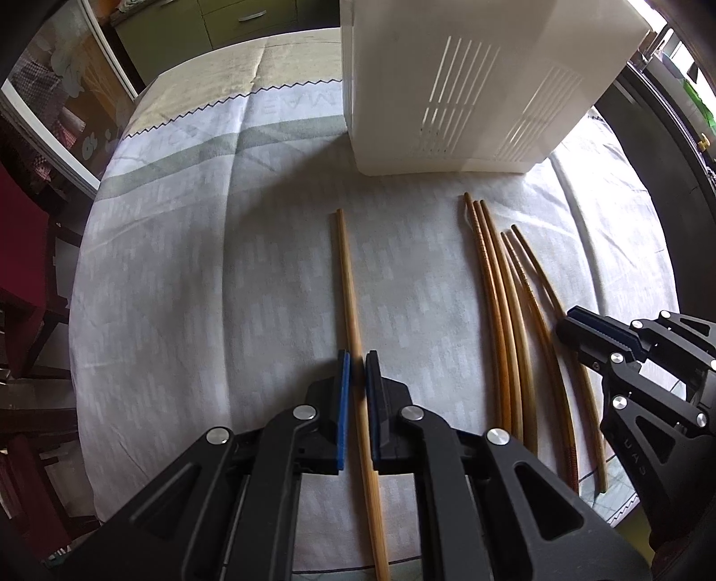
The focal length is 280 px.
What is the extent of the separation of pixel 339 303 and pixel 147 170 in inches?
7.44

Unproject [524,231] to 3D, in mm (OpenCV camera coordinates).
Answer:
(109, -40, 151)

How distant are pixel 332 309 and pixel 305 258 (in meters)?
0.030

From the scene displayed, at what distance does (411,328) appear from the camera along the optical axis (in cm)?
13.5

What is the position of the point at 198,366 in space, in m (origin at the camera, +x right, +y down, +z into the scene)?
(-0.084, 0.039, 0.126)

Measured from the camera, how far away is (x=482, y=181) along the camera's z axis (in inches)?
6.18

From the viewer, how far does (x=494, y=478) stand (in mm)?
50

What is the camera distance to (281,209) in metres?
0.148

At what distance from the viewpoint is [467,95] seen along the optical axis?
3.62 inches

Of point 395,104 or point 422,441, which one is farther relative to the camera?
point 395,104

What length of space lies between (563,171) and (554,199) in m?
0.041

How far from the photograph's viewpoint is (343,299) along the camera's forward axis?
0.138 m

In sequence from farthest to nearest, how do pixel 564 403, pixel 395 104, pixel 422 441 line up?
pixel 564 403, pixel 395 104, pixel 422 441

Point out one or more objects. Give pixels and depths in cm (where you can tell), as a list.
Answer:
- dark red chair (23,250)
- single pale chopstick (347,277): 13.9 cm
- holder (448,90): 8.9 cm

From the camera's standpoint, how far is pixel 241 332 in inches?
5.19

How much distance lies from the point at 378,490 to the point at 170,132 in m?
0.299

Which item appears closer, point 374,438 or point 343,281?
point 374,438

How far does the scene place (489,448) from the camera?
57 mm
